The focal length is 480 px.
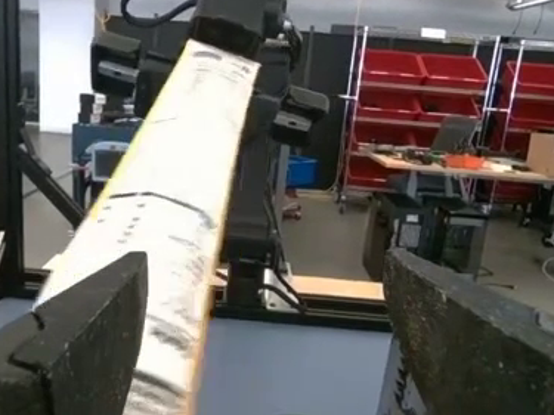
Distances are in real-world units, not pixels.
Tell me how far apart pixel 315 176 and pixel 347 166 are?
0.34 m

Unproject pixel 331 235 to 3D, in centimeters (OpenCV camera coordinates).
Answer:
(41.3, 21.6, 382.7)

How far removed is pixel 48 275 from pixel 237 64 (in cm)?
59.5

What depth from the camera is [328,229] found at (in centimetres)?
398.6

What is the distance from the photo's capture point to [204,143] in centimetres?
20.0

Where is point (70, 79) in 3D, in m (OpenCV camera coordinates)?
(-2.156, -1.342, 4.708)

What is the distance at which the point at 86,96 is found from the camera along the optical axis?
281.1cm

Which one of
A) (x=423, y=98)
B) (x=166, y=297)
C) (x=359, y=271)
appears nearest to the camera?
(x=166, y=297)

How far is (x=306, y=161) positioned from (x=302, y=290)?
3.69 m

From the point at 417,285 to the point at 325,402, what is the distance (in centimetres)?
49.8

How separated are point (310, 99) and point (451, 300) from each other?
0.29m

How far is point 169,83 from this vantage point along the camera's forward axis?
24.5 centimetres

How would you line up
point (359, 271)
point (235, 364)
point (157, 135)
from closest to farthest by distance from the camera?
point (157, 135) < point (235, 364) < point (359, 271)

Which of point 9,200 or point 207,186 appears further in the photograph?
point 9,200

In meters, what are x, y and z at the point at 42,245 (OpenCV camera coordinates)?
(-1.466, 0.243, 2.835)

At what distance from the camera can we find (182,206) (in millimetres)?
164

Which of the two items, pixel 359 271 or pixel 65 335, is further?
pixel 359 271

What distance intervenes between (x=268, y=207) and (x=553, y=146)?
2.83 meters

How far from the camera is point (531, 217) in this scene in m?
4.36

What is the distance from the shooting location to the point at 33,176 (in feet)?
2.08

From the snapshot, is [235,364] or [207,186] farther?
[235,364]

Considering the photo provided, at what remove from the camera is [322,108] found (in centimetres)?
36.6

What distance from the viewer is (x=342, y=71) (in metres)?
4.44
